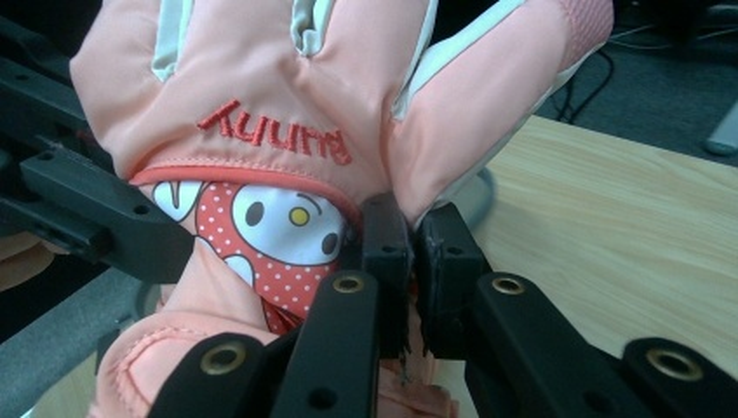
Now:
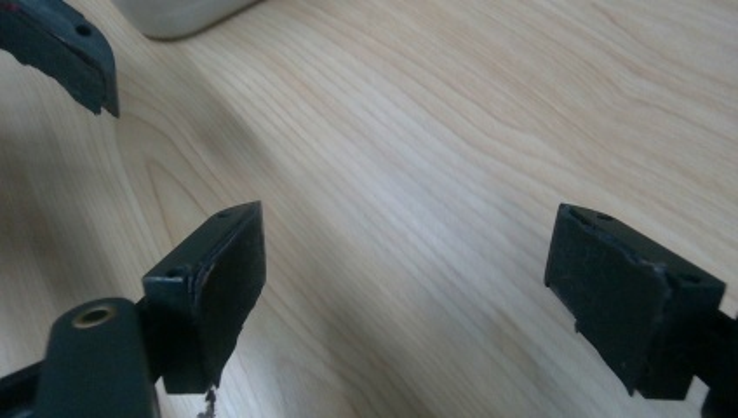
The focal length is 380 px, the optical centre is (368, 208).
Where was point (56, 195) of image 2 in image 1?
out of view
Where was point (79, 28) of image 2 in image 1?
moved
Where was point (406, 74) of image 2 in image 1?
out of view
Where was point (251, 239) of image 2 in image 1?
on the gripper
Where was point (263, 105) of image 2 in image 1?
out of view
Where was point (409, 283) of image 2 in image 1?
out of view
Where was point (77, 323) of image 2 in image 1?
on the gripper
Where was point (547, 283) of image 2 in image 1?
on the gripper
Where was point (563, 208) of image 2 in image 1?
on the gripper
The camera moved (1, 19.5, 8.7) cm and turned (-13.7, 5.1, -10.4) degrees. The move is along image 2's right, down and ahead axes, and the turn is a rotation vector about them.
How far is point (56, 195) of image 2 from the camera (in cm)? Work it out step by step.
Match in image 1: out of view, so can't triangulate
Depth ≈ 16.1 cm
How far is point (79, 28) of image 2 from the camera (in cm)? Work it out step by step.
Match in image 1: it moved, so can't triangulate
Depth ≈ 8.9 cm
